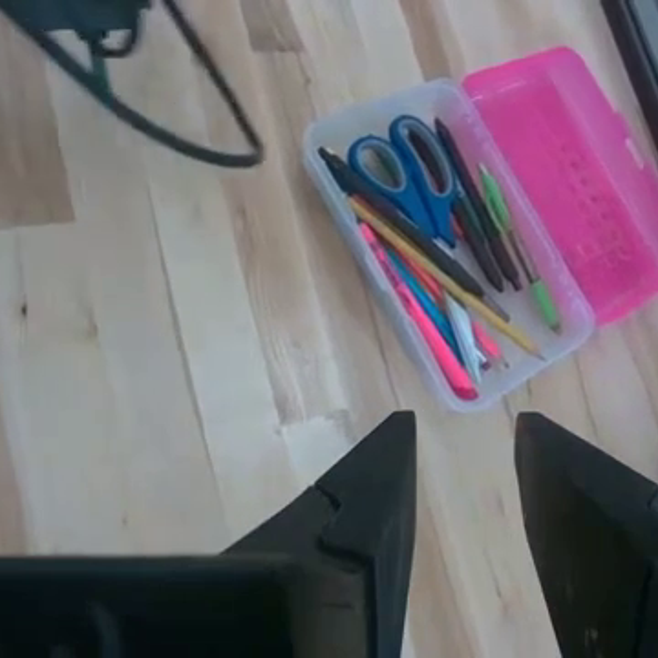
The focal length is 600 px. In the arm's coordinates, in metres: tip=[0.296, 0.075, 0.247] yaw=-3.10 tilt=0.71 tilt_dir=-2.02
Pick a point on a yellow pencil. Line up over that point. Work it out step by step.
Yellow pencil: pixel (399, 244)
Where the gripper would land: (260, 467)
Gap right in the picture ≈ 0.078 m
Gap up in the picture ≈ 0.146 m
Picture right, in the arm's axes = (cos(yaw), sin(yaw)) = (cos(-3.10), sin(-3.10)) = (-0.999, -0.042)
Picture up, in the arm's axes = (-sin(yaw), cos(yaw)) = (0.042, -0.999)
Move = gap right × picture right + gap up × picture up = 0.078 × (-0.999, -0.042) + 0.146 × (0.042, -0.999) = (-0.072, -0.149) m
Goal = tip + move = (0.296, 0.075) + (-0.072, -0.149) = (0.224, -0.074) m
Distance to move = √((-0.072)² + (-0.149)²) = 0.165 m
Lined up before moving (within 0.02 m)? 0.165 ≥ 0.02, so no
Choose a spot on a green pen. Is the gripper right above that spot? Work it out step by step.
Green pen: pixel (496, 201)
Where the gripper would land: (260, 467)
Gap right in the picture ≈ 0.154 m
Gap up in the picture ≈ 0.192 m
Picture right, in the arm's axes = (cos(yaw), sin(yaw)) = (cos(-3.10), sin(-3.10)) = (-0.999, -0.042)
Picture up, in the arm's axes = (-sin(yaw), cos(yaw)) = (0.042, -0.999)
Move = gap right × picture right + gap up × picture up = 0.154 × (-0.999, -0.042) + 0.192 × (0.042, -0.999) = (-0.146, -0.198) m
Goal = tip + move = (0.296, 0.075) + (-0.146, -0.198) = (0.150, -0.123) m
Distance to move = √((-0.146)² + (-0.198)²) = 0.246 m
Lined up (within 0.02 m)? 0.246 ≥ 0.02, so no
